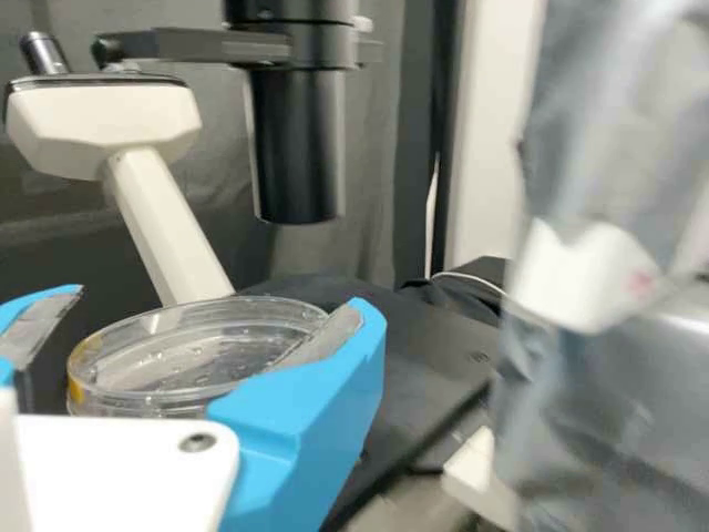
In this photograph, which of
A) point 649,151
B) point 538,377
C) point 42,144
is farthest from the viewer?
point 42,144

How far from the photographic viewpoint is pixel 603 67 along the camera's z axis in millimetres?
106

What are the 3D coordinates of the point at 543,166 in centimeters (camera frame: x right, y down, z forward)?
(4.7, -2.4, 12.5)

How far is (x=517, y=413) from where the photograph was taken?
0.516 ft

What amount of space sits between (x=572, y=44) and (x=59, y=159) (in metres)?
0.326

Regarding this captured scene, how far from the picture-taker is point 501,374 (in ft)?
0.554

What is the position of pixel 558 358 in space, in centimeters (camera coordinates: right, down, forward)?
(5.8, 2.7, 14.3)

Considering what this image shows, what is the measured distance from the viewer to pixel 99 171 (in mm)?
351

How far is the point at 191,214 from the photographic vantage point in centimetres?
35.7

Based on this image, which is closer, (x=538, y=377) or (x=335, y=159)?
(x=538, y=377)

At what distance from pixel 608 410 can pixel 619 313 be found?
0.106ft

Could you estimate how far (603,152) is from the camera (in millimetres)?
110

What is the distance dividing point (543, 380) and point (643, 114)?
0.078 metres

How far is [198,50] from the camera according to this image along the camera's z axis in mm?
164

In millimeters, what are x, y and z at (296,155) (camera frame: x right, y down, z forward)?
(-25, -46, 212)

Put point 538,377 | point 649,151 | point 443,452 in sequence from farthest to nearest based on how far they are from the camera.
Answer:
1. point 443,452
2. point 538,377
3. point 649,151

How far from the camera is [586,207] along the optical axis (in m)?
0.115

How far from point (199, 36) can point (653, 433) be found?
0.581 feet

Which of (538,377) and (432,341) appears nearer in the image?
(538,377)

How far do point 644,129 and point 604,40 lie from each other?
0.020 meters

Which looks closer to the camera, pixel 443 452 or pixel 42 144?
pixel 443 452

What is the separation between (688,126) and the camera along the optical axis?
10.5 centimetres

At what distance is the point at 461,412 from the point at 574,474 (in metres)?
0.087
